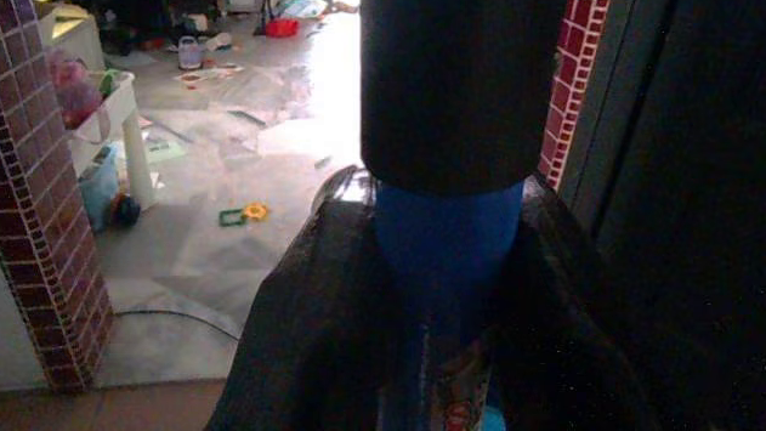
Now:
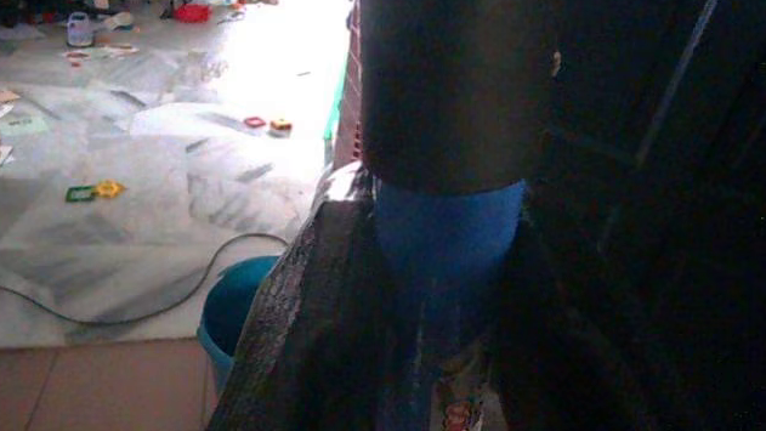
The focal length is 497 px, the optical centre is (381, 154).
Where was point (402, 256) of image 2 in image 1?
on the gripper
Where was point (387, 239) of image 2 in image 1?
on the gripper
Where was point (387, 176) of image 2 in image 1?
on the gripper
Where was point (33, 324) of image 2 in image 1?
[226, 353]
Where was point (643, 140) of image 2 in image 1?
out of view
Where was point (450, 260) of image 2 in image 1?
on the gripper
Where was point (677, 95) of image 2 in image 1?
out of view
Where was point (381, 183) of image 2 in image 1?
on the gripper
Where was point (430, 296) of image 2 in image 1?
on the gripper
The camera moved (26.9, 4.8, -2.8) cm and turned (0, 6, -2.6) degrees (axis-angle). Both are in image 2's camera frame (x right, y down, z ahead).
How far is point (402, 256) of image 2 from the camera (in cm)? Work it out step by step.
In image 1: it moves with the camera, so can't triangulate
Depth ~ 6.8 cm
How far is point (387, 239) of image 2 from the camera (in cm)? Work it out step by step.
In image 1: it moves with the camera, so can't triangulate
Depth ~ 6.9 cm
